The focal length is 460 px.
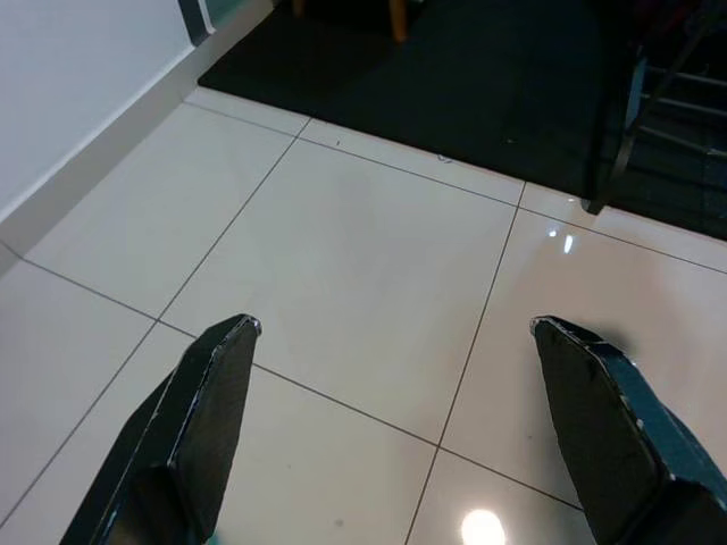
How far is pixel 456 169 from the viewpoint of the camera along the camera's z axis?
108.2cm

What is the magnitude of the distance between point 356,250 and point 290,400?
328 millimetres

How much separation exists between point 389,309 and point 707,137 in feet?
3.101

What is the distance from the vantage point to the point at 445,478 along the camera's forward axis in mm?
740

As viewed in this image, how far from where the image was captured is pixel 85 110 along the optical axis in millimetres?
943

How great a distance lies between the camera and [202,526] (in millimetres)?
76

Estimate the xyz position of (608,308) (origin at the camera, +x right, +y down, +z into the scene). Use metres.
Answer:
(0.474, 0.072, 0.901)

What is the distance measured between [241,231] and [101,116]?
39.4 cm

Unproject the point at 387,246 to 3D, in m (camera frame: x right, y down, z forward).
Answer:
(0.044, -0.051, 0.958)

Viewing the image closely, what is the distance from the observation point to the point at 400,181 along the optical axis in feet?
3.469

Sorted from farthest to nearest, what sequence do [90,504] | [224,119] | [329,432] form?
[224,119]
[329,432]
[90,504]

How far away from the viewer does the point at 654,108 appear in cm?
118.9

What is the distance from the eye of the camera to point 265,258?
93.5cm

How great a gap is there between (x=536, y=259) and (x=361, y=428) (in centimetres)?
49.7

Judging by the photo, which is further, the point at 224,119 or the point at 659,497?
the point at 224,119

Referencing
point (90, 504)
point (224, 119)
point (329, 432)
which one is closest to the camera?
point (90, 504)

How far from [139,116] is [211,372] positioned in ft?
3.817

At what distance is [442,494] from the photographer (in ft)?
2.387

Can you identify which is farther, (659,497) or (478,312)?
(478,312)

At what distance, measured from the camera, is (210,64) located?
1.225m

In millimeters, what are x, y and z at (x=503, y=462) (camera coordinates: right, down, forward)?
(225, 315, 756)

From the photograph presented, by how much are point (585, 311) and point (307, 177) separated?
2.146 ft

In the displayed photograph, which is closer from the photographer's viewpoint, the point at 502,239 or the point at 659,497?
the point at 659,497
